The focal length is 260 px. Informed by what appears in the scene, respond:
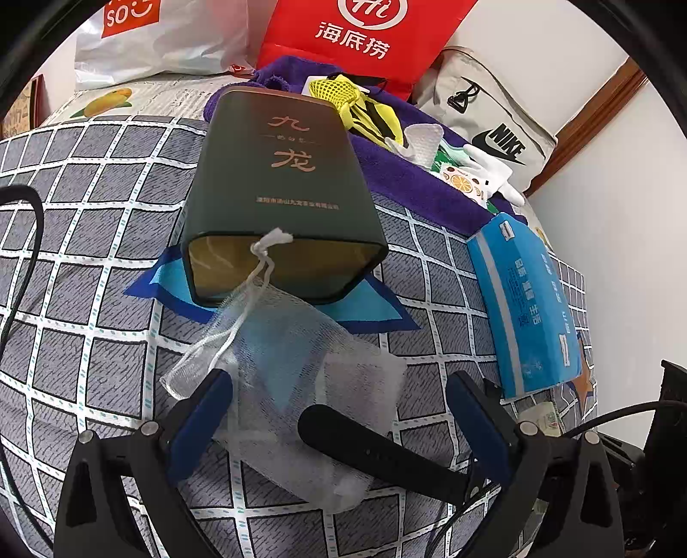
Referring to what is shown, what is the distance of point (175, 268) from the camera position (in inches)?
4.50

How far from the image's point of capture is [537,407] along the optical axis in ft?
0.43

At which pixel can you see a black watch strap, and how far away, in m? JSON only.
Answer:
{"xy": [386, 450], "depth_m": 0.107}

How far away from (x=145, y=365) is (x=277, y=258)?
76mm

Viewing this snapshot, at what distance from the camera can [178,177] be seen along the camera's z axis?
0.14 metres

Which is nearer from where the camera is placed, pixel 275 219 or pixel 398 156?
pixel 275 219

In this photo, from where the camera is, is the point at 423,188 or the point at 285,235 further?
the point at 423,188

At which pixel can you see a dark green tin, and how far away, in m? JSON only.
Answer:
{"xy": [279, 189], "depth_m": 0.088}

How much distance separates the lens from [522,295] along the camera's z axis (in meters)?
0.17

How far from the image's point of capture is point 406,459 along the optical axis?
10.9 cm

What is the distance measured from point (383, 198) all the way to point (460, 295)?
10.1 cm

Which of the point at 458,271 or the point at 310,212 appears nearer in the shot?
the point at 310,212

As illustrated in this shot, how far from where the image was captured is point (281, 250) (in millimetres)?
89

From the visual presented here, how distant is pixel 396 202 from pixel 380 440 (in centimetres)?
18.3

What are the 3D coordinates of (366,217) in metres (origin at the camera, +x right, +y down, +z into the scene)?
(0.011, -0.032, 0.101)

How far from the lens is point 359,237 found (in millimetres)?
95

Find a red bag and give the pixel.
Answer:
(365, 34)

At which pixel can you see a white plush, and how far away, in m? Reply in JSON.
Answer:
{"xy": [490, 168], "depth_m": 0.266}

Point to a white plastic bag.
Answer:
(163, 38)

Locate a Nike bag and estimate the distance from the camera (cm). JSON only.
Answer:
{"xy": [493, 120], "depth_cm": 29.8}

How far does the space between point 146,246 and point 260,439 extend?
0.12 meters

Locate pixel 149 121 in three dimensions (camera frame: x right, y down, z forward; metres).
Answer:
(-0.147, -0.137, 0.129)

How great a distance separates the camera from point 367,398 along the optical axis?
0.13m
